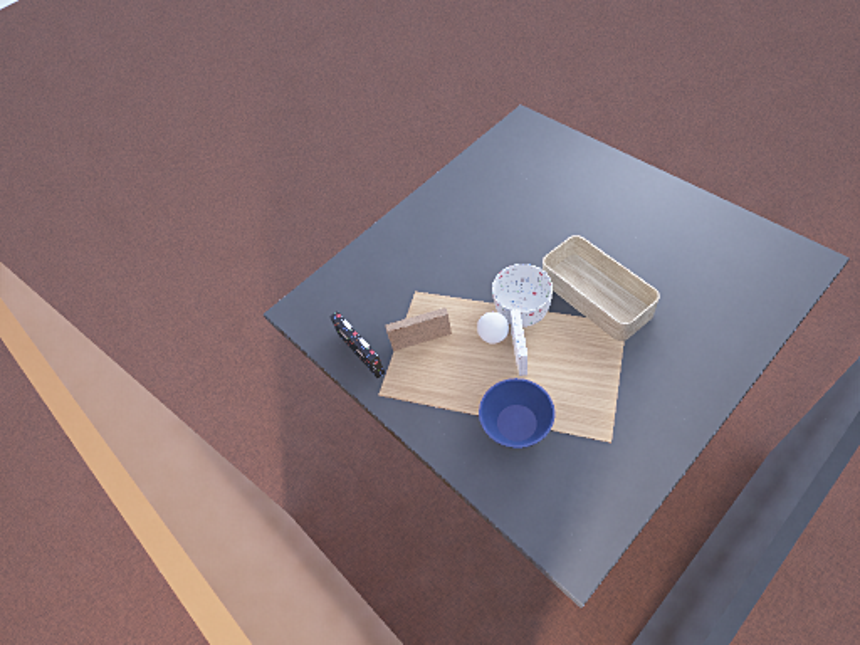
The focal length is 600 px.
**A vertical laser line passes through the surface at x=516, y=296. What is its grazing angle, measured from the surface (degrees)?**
90 deg

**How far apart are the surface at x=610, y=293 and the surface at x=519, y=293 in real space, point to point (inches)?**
6.6 inches

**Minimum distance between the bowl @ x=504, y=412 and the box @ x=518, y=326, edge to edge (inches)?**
1.1 inches

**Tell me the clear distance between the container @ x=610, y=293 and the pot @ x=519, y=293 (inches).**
0.5 inches

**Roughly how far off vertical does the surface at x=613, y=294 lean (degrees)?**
89 deg

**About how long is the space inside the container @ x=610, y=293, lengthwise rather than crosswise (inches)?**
7.9 inches

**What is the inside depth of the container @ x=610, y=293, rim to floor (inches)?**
2.1 inches

